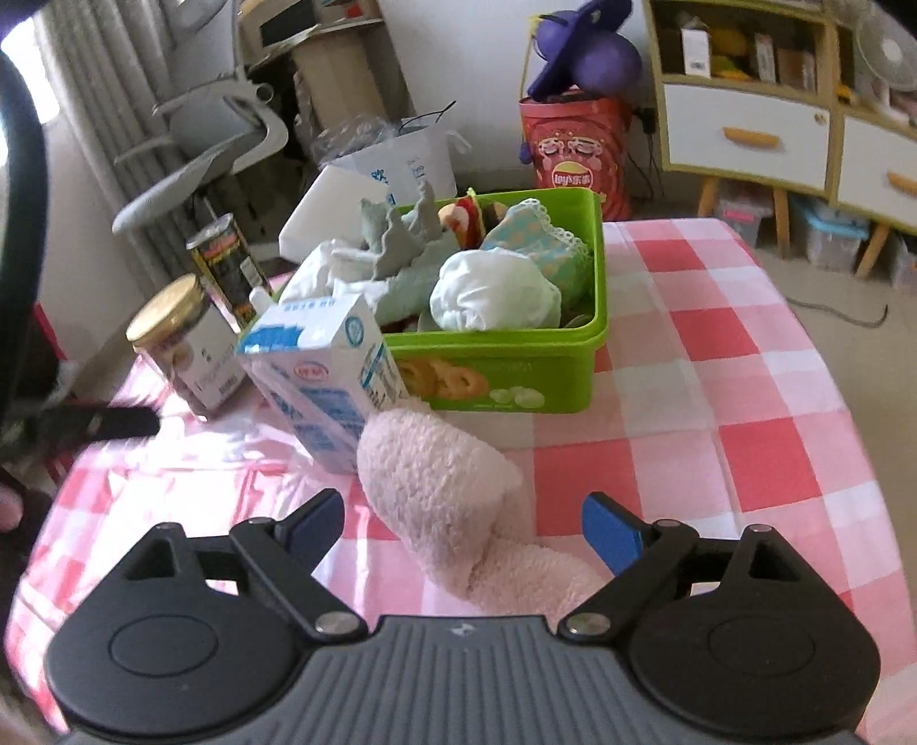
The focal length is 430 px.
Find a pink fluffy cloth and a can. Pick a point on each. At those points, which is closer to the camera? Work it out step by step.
Pink fluffy cloth: pixel (457, 502), depth ≈ 15.7 cm
Can: pixel (179, 332), depth ≈ 28.5 cm
Compare the depths: 15.7 < 28.5
Closer to the camera: pink fluffy cloth
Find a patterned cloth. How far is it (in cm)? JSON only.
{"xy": [717, 423], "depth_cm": 21.6}
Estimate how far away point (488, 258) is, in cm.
22.2
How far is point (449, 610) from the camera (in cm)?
18.7
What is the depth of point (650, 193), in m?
0.98
